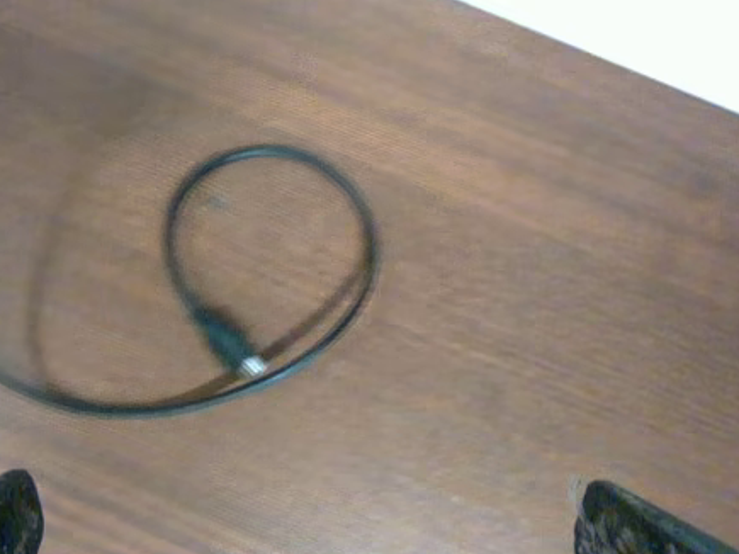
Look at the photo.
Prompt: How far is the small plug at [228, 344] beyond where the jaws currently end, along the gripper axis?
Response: 211 mm.

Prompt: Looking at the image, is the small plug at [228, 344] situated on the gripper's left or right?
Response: Left.

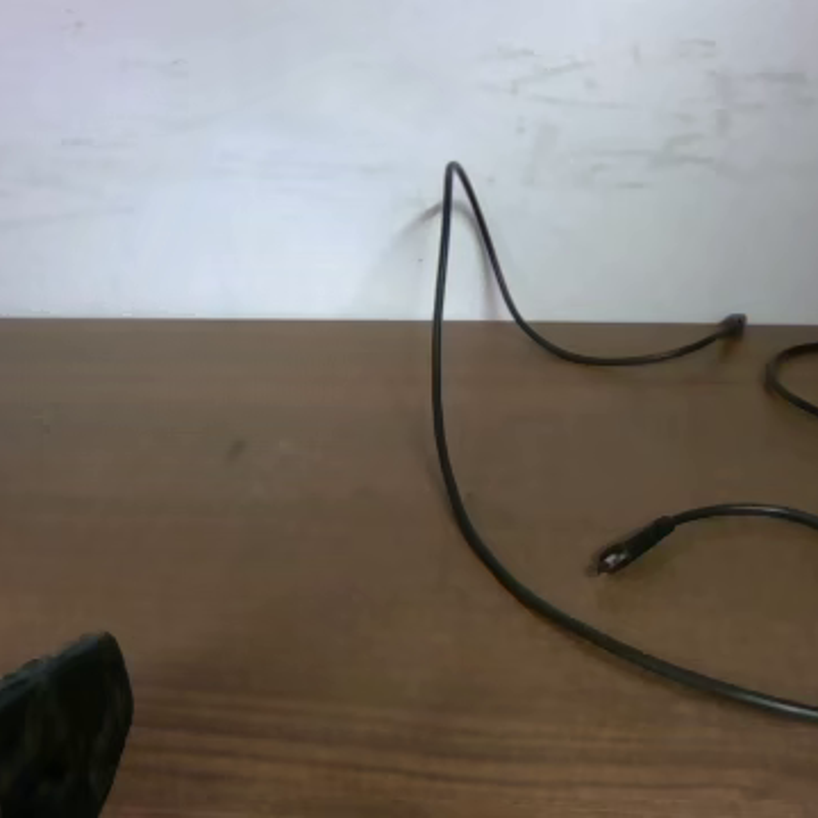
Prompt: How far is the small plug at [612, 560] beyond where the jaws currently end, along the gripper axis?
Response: 218 mm.

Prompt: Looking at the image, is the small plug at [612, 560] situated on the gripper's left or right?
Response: Right.

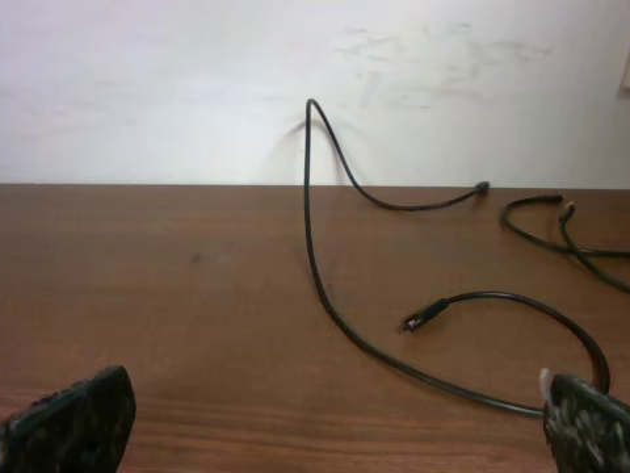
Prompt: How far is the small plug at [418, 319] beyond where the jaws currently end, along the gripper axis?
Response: 225 mm.

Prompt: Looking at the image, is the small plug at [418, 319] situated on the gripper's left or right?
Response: Right.

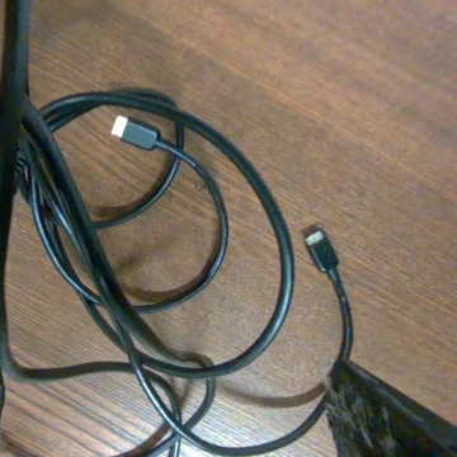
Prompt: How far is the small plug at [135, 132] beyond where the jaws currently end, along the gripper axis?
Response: 199 mm.

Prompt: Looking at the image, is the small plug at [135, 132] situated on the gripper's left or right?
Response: Left.

